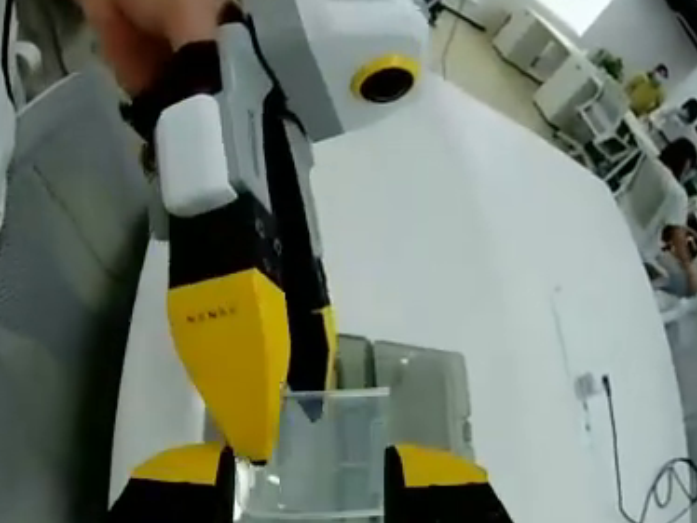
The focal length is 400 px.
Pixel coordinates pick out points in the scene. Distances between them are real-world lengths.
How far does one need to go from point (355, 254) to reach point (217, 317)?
34.1 cm

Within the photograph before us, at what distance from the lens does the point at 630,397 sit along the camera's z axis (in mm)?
583

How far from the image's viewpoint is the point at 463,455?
335mm

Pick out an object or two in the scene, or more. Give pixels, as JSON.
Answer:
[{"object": "clear divider", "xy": [312, 458]}]

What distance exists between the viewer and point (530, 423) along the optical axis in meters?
0.431

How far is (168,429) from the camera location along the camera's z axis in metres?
0.261

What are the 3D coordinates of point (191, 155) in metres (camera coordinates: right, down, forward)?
(-0.042, -0.029, 0.099)

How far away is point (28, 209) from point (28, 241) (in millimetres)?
21

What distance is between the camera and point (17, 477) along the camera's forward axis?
0.147 m

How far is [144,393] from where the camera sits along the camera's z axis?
265 millimetres

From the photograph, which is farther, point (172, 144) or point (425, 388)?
point (425, 388)

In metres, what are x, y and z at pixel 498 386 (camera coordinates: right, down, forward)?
(0.184, 0.148, 0.436)

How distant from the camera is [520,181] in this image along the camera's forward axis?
732 mm

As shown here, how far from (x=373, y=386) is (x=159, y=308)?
0.194 m

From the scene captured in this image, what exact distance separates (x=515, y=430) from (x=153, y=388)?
39.7 cm

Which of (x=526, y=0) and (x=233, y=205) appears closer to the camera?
(x=233, y=205)

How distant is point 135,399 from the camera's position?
25.9 centimetres

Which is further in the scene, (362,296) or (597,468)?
(597,468)
